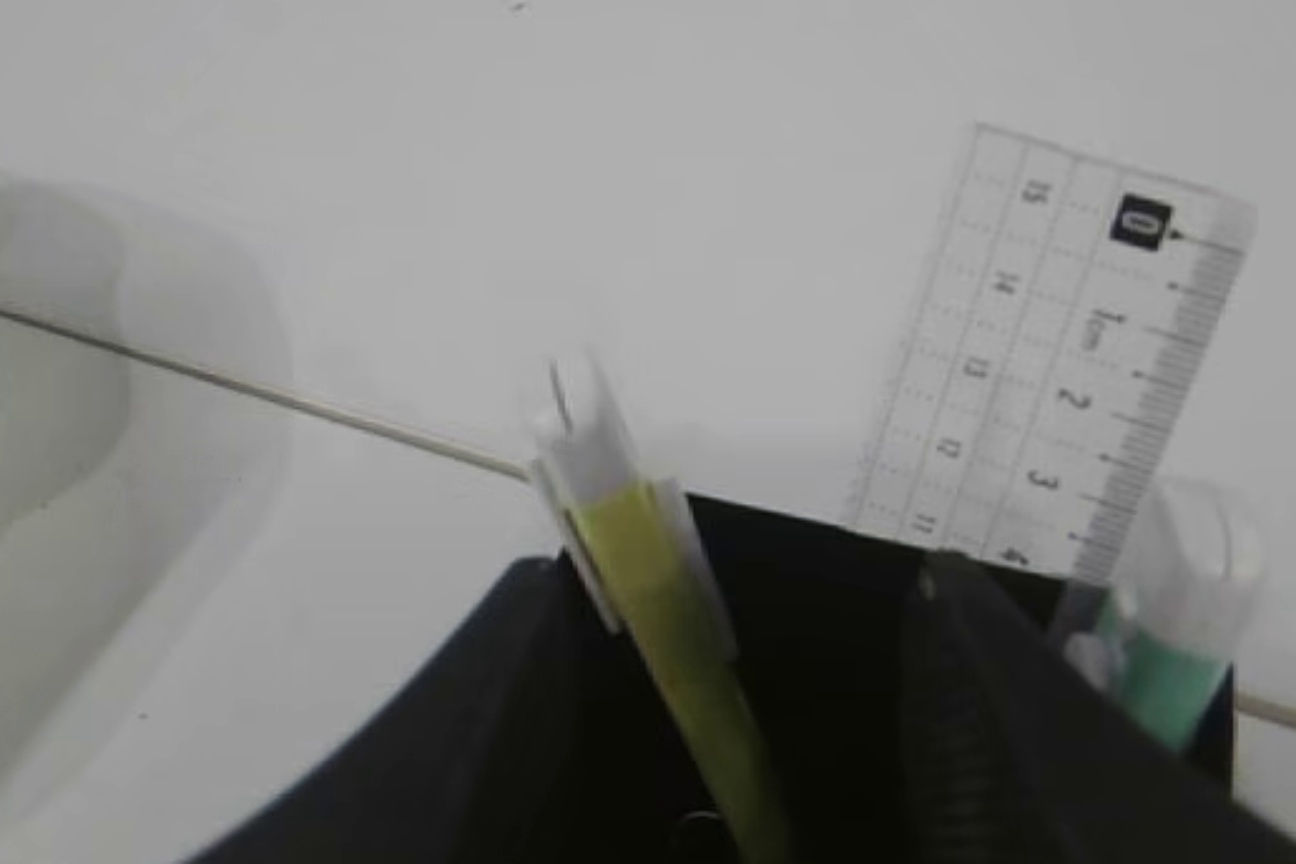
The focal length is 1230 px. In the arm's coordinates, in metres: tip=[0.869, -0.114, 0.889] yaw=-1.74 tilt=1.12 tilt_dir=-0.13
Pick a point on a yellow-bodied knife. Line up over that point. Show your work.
Yellow-bodied knife: at (679, 634)
Spot straight below the gripper: (751, 734)
Offset right in the image: about -0.007 m
Offset up in the image: about 0.005 m
Image right, in the arm's axes = (cos(yaw), sin(yaw)) = (cos(-1.74), sin(-1.74)) = (-0.168, -0.986)
Image up, in the arm's axes = (-sin(yaw), cos(yaw)) = (0.986, -0.168)
Move = offset right * image right + offset up * image up = -0.007 * (-0.168, -0.986) + 0.005 * (0.986, -0.168) = (0.006, 0.006) m
Goal = tip + move = (0.869, -0.114) + (0.006, 0.006) = (0.875, -0.108) m
Length of the move = sqrt(0.006^2 + 0.006^2) = 0.008 m
Already lined up (within 0.02 m)? 0.008 < 0.02, so yes
